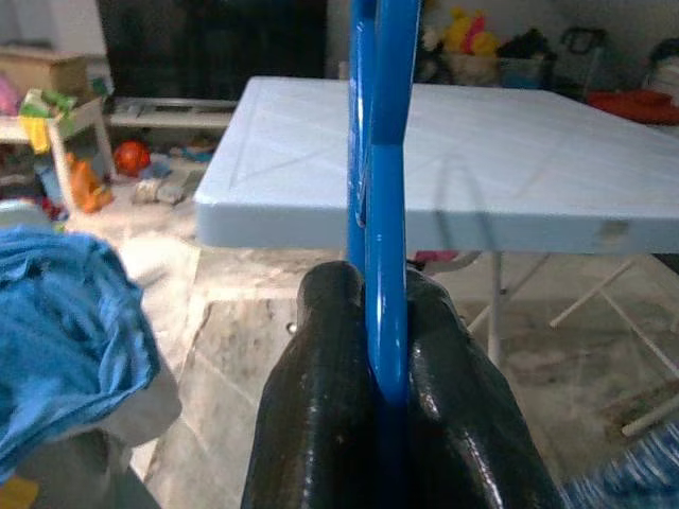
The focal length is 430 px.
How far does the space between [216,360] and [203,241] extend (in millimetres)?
909

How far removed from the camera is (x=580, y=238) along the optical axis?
0.424m

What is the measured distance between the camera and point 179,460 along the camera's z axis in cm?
94.5

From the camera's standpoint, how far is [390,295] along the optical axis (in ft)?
0.221

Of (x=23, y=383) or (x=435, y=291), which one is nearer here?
(x=435, y=291)

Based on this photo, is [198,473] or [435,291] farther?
[198,473]

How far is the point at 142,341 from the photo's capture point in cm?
41.2

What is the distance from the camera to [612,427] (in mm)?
1096

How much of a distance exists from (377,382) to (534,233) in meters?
0.398

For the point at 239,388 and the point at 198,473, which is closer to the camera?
the point at 198,473

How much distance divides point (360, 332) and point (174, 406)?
534 mm

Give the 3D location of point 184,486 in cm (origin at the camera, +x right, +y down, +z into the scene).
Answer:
(-33.1, 48.9, 89.9)

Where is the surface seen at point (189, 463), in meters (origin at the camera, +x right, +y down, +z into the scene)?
(-0.335, 0.463, 0.942)

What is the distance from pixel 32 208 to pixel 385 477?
2.268 feet

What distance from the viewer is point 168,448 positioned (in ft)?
3.177

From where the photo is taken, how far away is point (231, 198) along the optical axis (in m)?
0.375

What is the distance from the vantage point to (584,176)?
0.527m
